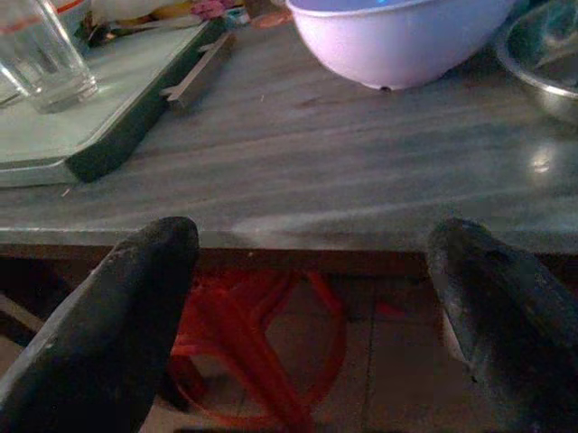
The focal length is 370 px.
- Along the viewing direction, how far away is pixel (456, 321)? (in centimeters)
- The depth is 8.4 cm.
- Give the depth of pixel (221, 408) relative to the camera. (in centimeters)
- About 83.8 cm from the camera.
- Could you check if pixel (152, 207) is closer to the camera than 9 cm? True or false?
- false
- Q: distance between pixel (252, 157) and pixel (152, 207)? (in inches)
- Roughly 2.7 in.
